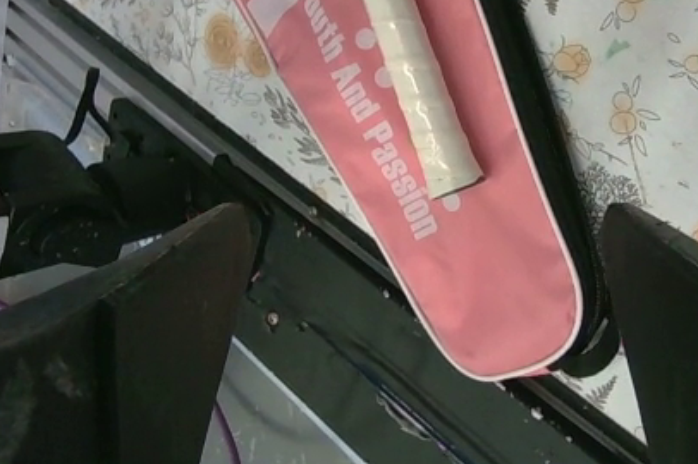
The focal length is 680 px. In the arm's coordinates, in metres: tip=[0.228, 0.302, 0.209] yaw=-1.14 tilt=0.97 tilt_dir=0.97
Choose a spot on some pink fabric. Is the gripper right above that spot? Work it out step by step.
Pink fabric: at (480, 258)
Where the gripper would land: (683, 147)
Gap right in the image ≈ -0.097 m
Gap up in the image ≈ -0.062 m
Image right, in the arm's axes = (cos(yaw), sin(yaw)) = (cos(-1.14), sin(-1.14)) = (0.418, -0.909)
Image up, in the arm's axes = (-sin(yaw), cos(yaw)) = (0.909, 0.418)
Move = gap right · image right + gap up · image up = -0.097 · (0.418, -0.909) + (-0.062) · (0.909, 0.418) = (-0.097, 0.062) m
Target = tip + move = (0.228, 0.302) + (-0.097, 0.062) = (0.131, 0.364) m
Distance to move = √((-0.097)² + 0.062²) = 0.115 m
Lined up (within 0.02 m)? 0.115 ≥ 0.02, so no
